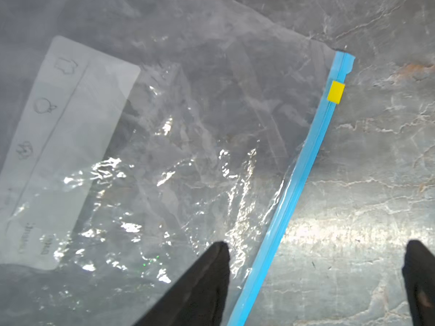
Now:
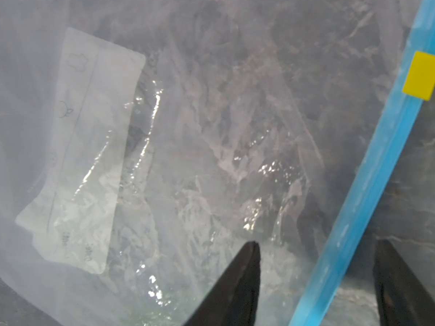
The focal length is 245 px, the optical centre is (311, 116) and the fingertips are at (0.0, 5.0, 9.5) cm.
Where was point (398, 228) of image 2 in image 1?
[324, 175]
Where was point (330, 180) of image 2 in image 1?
[286, 151]
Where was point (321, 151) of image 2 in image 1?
[281, 135]
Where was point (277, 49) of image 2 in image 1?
[255, 72]
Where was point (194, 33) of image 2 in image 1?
[191, 56]
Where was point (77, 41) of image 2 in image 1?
[67, 48]
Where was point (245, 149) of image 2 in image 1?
[226, 136]
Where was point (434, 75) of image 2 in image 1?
[340, 92]
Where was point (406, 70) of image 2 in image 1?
[328, 89]
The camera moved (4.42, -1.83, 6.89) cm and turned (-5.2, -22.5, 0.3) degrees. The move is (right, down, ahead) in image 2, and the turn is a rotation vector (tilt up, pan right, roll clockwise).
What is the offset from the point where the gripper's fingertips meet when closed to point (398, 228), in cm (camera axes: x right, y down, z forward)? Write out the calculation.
In image 1: (324, 175)
Lens distortion: small
With the camera's turn undone = (324, 175) rotated by (5.2, 22.5, -0.3) degrees = (427, 156)
Shift in y = 156 − 228 = -72 px
Pixels from centre = 156 − 116 = 40 px
Depth = (focal length × move down − pixels from centre × move ahead) / shift = (245 × (-1.83) − 40 × 6.89) / (-72) = (-448.35 − 275.6) / (-72) = -723.95 / (-72) = 10.1 cm
Right of the camera ≈ 3.6 cm
Down from the camera ≈ 4.3 cm
Offset = (right, down, depth) − fingertips = (3.6, 4.3, 10.1) − (0.0, 5.0, 9.5) = (3.6, -0.7, 0.6) cm
Would the fingertips close on that exact spot? maybe
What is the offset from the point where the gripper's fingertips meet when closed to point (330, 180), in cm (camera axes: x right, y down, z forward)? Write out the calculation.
In image 1: (286, 151)
Lens distortion: small
With the camera's turn undone = (286, 151) rotated by (5.2, 22.5, -0.3) degrees = (384, 129)
Shift in x = 384 − 330 = 54 px
Pixels from centre = 384 − 311 = 73 px
Depth = (focal length × move right − pixels from centre × move ahead) / shift = (245 × 4.42 − 73 × 6.89) / 54 = (1082.9 − 502.97) / 54 = 579.93 / 54 = 10.7 cm
Right of the camera ≈ 0.8 cm
Down from the camera ≈ 2.6 cm
Offset = (right, down, depth) − fingertips = (0.8, 2.6, 10.7) − (0.0, 5.0, 9.5) = (0.8, -2.4, 1.2) cm
Would the fingertips close on that exact spot? no
